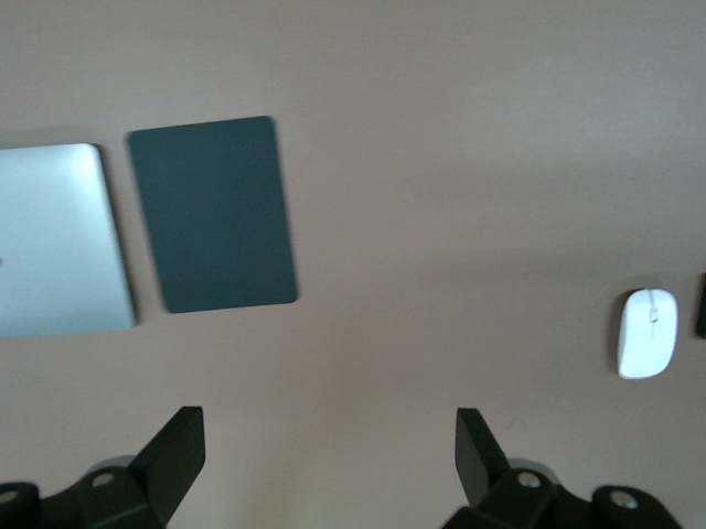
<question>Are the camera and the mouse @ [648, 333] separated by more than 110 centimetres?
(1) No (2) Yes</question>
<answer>1</answer>
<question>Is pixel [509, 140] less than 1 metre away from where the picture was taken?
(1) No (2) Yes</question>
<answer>2</answer>
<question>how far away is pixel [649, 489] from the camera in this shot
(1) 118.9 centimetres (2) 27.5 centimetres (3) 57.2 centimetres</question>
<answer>3</answer>
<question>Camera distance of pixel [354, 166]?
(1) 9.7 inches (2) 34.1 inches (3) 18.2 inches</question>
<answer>3</answer>
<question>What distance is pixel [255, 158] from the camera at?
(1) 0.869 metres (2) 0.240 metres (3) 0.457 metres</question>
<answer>3</answer>
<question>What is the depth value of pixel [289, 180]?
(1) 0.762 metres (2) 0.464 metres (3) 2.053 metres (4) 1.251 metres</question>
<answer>2</answer>
